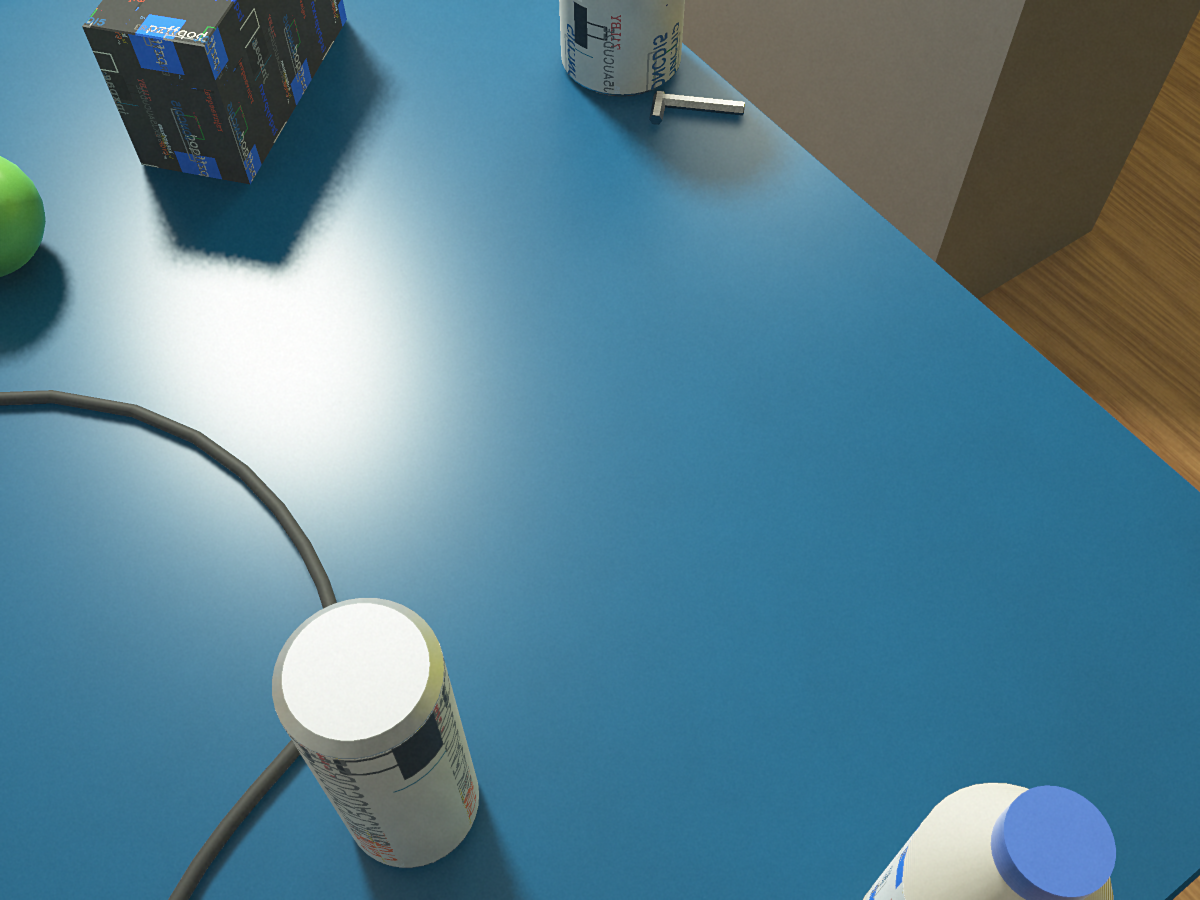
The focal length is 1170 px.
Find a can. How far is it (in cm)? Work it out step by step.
Pixel: (379, 728)
Opposite edges: (301, 755), (458, 712)
Apparent size = √((458 − 301)² + (755 − 712)²) = 163 px
Real size ≈ 5.2 cm
Distance from the camera = focal length × real size ÷ apparent size = 1170 × 5.2 ÷ 163 = 37.3 cm
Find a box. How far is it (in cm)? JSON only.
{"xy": [210, 75], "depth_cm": 60.3}
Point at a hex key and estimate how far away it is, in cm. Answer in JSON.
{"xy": [691, 104], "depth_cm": 69.7}
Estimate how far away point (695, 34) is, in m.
1.74
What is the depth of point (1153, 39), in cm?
144.7
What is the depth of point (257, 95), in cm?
65.3
